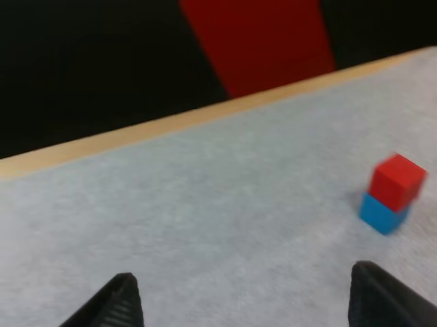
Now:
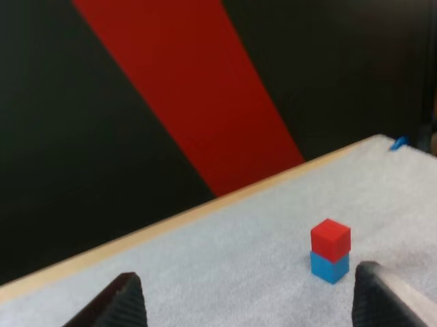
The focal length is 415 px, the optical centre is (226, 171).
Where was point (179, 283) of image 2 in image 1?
[188, 202]
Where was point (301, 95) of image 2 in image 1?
out of view
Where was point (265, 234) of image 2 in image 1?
[298, 154]
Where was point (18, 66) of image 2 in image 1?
out of view
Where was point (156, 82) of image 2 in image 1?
out of view
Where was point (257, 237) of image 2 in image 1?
[288, 157]
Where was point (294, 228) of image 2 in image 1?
[335, 152]
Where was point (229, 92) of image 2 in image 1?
out of view
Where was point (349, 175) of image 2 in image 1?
[405, 92]
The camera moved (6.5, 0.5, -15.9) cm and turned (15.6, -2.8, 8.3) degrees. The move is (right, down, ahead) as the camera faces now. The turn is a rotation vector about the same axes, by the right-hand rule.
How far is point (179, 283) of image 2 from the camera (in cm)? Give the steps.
Match in image 1: (188, 202)
Lens distortion: small
Without the rotation = (188, 202) rotated by (-15.6, 2.8, -8.3) degrees = (220, 324)
Shift in x = 220 - 179 = 41 px
Pixels from centre = 220 - 226 = -6 px
Depth = (focal length * move right - pixels from centre * move ahead) / shift = (415 * 6.5 - (-6) * (-15.9)) / 41 = (2697.5 - 95.4) / 41 = 2602.1 / 41 = 63.5 cm
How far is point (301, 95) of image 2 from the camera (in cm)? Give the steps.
Match in image 1: out of view, so can't triangulate
Depth ≈ 116.2 cm
